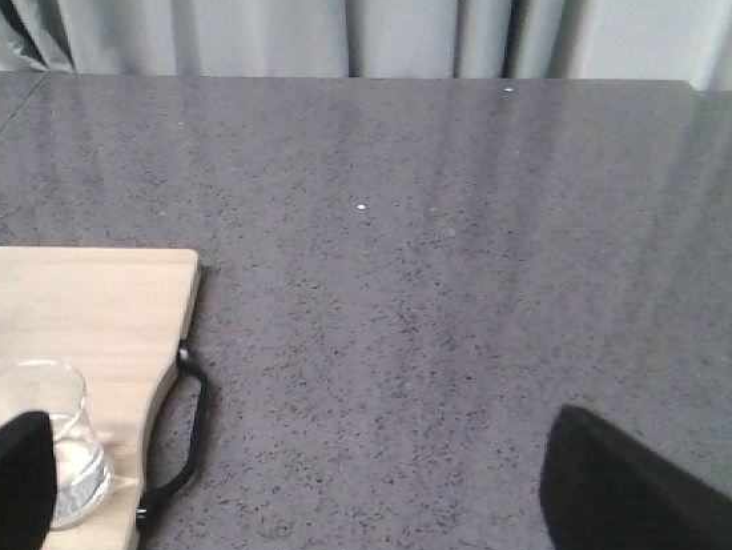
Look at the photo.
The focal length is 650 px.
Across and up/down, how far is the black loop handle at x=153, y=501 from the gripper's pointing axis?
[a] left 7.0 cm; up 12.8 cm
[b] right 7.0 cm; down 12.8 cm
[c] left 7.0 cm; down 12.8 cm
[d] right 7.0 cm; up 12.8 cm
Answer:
[c]
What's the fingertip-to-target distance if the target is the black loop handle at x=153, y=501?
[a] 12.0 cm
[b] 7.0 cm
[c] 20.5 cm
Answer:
[c]
